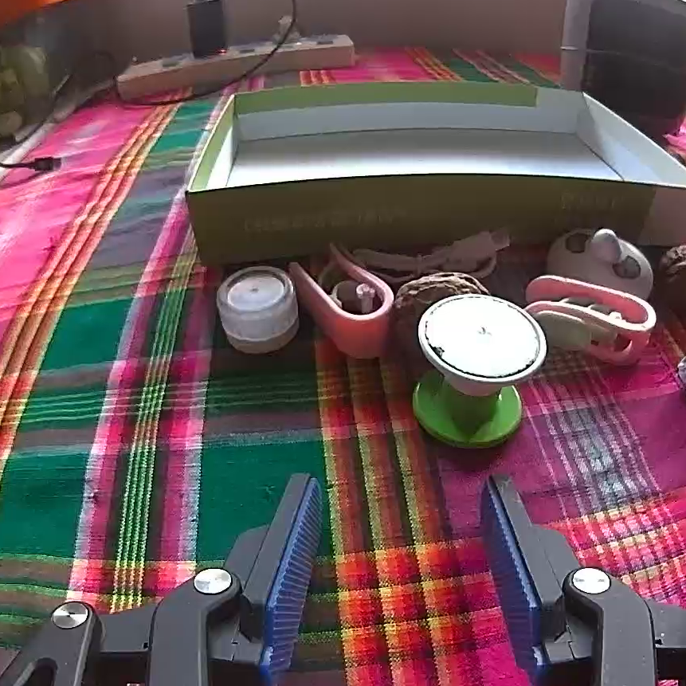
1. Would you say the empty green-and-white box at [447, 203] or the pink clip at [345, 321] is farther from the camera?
empty green-and-white box
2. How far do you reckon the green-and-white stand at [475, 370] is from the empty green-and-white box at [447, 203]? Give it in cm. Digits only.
9.3
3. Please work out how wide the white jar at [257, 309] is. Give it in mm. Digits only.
26
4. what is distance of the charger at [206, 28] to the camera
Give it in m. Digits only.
0.393
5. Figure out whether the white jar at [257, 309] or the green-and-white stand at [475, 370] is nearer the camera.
green-and-white stand
